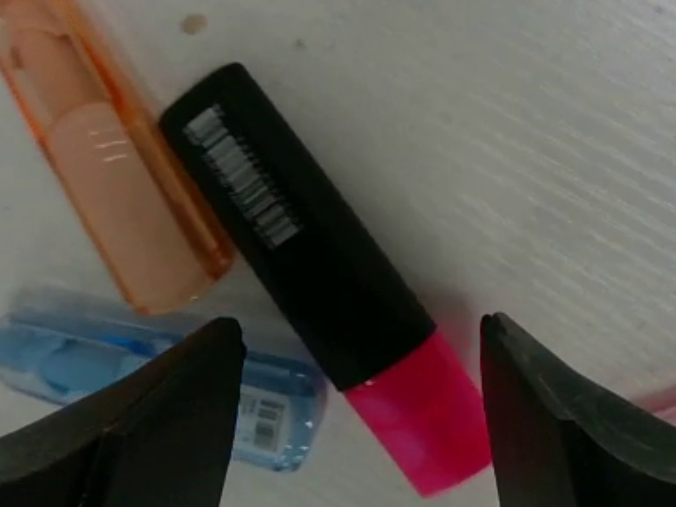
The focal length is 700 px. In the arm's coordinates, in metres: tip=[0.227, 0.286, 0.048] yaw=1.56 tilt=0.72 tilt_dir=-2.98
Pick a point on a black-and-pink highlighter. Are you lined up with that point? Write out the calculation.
Black-and-pink highlighter: at (313, 255)
Going straight down, the gripper lands at: (360, 330)
Gap right in the image ≈ -0.010 m
Gap up in the image ≈ 0.016 m
Image right, in the arm's axes = (cos(yaw), sin(yaw)) = (cos(1.56), sin(1.56)) = (0.011, 1.000)
Image up, in the arm's axes = (-sin(yaw), cos(yaw)) = (-1.000, 0.011)
Move = gap right · image right + gap up · image up = -0.010 · (0.011, 1.000) + 0.016 · (-1.000, 0.011) = (-0.016, -0.010) m
Target = tip + move = (0.227, 0.286) + (-0.016, -0.010) = (0.211, 0.276) m
Length of the move = √((-0.016)² + (-0.010)²) = 0.019 m
Lined up (within 0.02 m)? 0.019 < 0.02, so yes
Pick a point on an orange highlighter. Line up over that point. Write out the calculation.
Orange highlighter: at (101, 129)
Going straight down, the gripper lands at: (360, 330)
Gap right in the image ≈ -0.056 m
Gap up in the image ≈ 0.043 m
Image right, in the arm's axes = (cos(yaw), sin(yaw)) = (cos(1.56), sin(1.56)) = (0.011, 1.000)
Image up, in the arm's axes = (-sin(yaw), cos(yaw)) = (-1.000, 0.011)
Move = gap right · image right + gap up · image up = -0.056 · (0.011, 1.000) + 0.043 · (-1.000, 0.011) = (-0.044, -0.056) m
Target = tip + move = (0.227, 0.286) + (-0.044, -0.056) = (0.183, 0.230) m
Length of the move = √((-0.044)² + (-0.056)²) = 0.071 m
Lined up already (within 0.02 m)? 0.071 ≥ 0.02, so no
